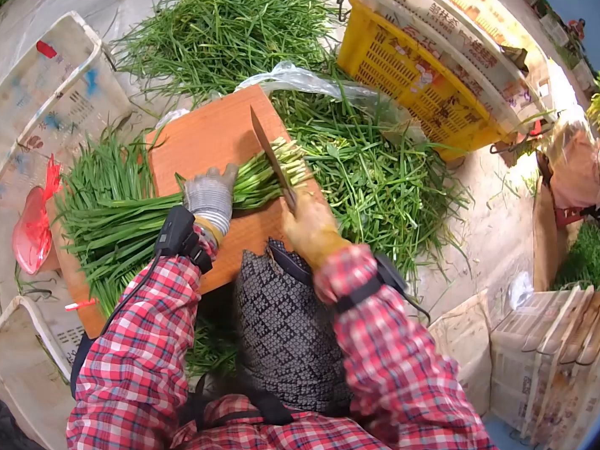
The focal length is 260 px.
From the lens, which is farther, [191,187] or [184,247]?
[191,187]

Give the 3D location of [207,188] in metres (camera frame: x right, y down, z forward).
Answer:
(-0.146, -0.057, 0.388)

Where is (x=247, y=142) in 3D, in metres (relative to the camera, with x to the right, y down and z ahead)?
(-0.102, -0.160, 0.480)

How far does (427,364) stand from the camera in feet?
0.79

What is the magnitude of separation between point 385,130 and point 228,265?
0.51 metres

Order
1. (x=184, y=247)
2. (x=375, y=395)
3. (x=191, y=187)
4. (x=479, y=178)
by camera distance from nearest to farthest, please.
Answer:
(x=375, y=395) → (x=184, y=247) → (x=191, y=187) → (x=479, y=178)

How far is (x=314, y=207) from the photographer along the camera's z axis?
368mm

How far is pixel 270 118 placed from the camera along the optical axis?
498 mm

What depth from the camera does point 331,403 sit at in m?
0.33

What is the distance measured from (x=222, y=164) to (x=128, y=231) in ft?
0.71

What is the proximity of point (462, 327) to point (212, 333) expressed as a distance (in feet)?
3.02

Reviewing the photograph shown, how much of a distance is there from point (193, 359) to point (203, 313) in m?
0.18

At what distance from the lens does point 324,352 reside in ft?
1.15

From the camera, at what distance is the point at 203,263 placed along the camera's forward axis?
340 millimetres

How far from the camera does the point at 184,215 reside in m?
0.31

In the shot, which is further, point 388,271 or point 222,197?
point 222,197

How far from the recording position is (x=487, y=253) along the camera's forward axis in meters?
0.90

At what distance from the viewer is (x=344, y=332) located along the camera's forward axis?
29.5 centimetres

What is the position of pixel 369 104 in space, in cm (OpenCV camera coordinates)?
(20.0, -32.8, 64.5)

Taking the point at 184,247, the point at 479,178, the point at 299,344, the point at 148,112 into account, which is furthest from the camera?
the point at 479,178

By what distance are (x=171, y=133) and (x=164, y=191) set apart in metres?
0.12

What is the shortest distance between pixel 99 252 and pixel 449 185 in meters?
1.10

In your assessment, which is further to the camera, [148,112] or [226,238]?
[148,112]
